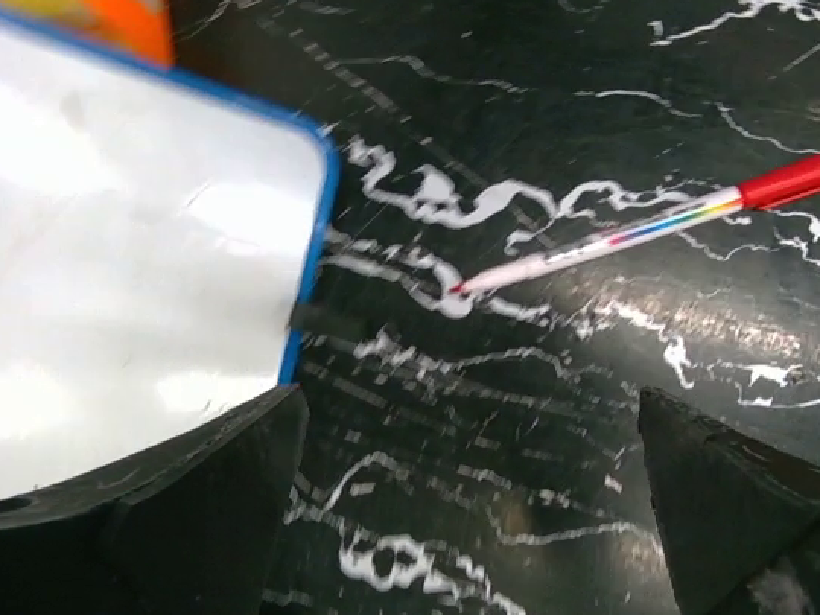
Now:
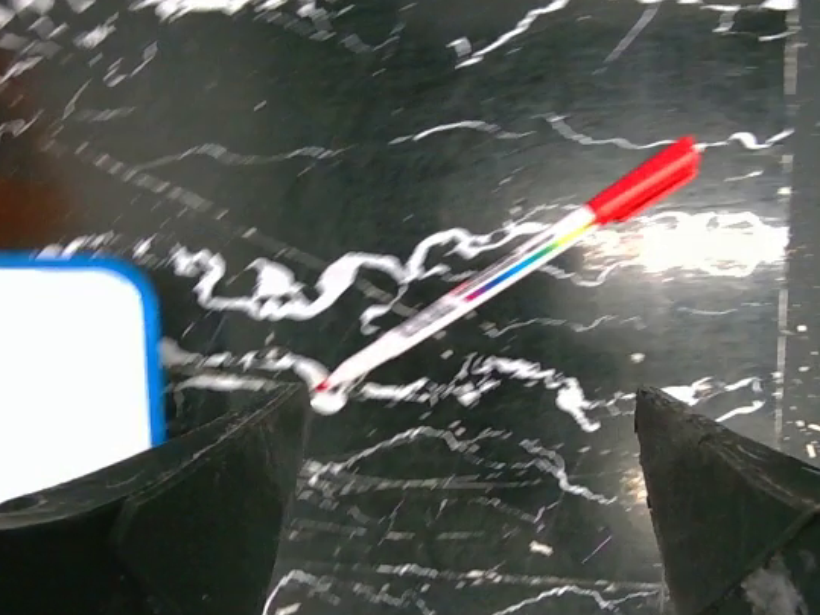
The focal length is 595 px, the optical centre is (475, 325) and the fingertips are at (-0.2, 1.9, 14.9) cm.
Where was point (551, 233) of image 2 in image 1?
[700, 202]
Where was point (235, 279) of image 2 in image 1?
[400, 178]
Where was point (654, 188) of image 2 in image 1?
[798, 186]
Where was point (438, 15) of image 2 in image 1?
out of view
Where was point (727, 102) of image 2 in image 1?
out of view
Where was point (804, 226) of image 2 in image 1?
out of view
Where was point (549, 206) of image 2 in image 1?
[698, 182]
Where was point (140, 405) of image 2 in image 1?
[300, 261]
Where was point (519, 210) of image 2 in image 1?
[671, 179]
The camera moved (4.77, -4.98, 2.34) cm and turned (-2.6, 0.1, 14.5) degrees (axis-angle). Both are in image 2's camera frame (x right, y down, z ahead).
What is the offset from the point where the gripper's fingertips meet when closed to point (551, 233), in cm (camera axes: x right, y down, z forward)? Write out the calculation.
Match in image 1: (700, 202)
Lens distortion: small
With the camera's turn undone = (700, 202) rotated by (2.6, -0.1, -14.5) degrees = (660, 121)
Parallax in y = 121 − 233 = -112 px
Pixels from centre = 121 − 325 = -204 px
Depth = (focal length × move down − pixels from centre × move ahead) ÷ parallax = (595 × (-4.98) − (-204) × 2.34) ÷ (-112) = (-2963.1 − (-477.36)) ÷ (-112) = -2485.74 ÷ (-112) = 22.2 cm
Right of the camera = (x − centre x) × depth ÷ focal length = (551 − 475) × 22.2 ÷ 595 = 2.8 cm
Down from the camera = (y − centre y) × depth ÷ focal length = (233 − 325) × 22.2 ÷ 595 = -3.4 cm
From the fingertips = (right, down, depth) − fingertips = (2.8, -3.4, 22.2) − (-0.2, 1.9, 14.9) = (3.0, -5.3, 7.3) cm
Between the fingers? no
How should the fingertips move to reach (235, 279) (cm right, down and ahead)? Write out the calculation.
Match in image 1: (400, 178)
Lens distortion: small
With the camera's turn undone = (400, 178) rotated by (2.6, -0.1, -14.5) degrees = (360, 173)
Parallax in x = 360 − 235 = 125 px
Pixels from centre = 360 − 475 = -115 px
Depth = (focal length × move right − pixels from centre × move ahead) ÷ parallax = (595 × 4.77 − (-115) × 2.34) ÷ 125 = (2838.15 − (-269.1)) ÷ 125 = 3107.25 ÷ 125 = 24.9 cm
Right of the camera = (x − centre x) × depth ÷ focal length = (235 − 475) × 24.9 ÷ 595 = -10.0 cm
Down from the camera = (y − centre y) × depth ÷ focal length = (279 − 325) × 24.9 ÷ 595 = -1.9 cm
From the fingertips = (right, down, depth) − fingertips = (-10.0, -1.9, 24.9) − (-0.2, 1.9, 14.9) = (-9.8, -3.8, 10.0) cm
Between the fingers? no
